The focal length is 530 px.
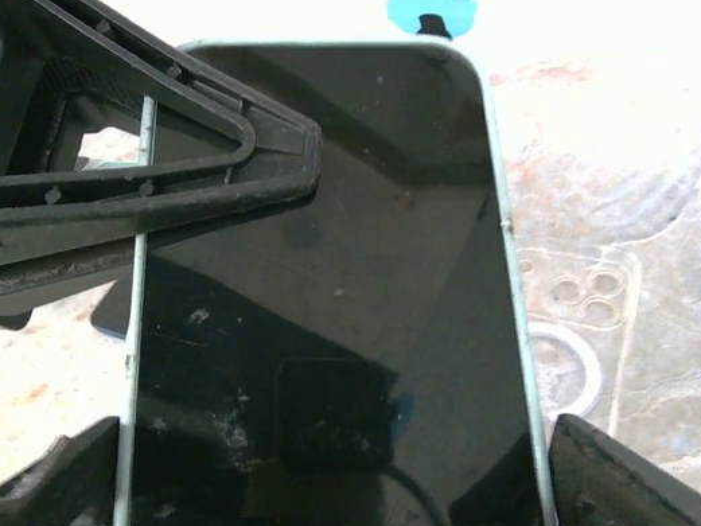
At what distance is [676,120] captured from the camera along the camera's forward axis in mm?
368

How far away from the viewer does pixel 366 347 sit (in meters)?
0.10

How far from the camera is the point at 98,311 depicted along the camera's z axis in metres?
0.36

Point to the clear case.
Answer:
(585, 319)

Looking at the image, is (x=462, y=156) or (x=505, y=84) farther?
(x=505, y=84)

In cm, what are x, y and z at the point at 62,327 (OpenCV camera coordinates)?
(-20.9, 4.7, 37.2)

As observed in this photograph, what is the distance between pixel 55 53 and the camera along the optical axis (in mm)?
105

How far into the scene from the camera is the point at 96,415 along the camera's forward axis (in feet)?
1.04

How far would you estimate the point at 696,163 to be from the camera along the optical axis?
1.116ft

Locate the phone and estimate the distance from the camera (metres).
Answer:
(323,265), 0.099 metres

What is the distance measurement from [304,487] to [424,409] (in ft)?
0.08

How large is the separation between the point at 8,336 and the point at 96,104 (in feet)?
1.10

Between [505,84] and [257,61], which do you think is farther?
[505,84]

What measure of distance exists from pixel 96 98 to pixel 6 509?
90mm

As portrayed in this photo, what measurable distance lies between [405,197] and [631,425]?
20.8 centimetres

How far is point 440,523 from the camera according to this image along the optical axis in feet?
0.28

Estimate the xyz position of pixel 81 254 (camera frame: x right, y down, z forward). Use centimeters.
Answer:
(-5.6, -0.2, 10.6)

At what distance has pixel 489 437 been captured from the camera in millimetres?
91

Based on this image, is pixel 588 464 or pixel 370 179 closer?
pixel 588 464
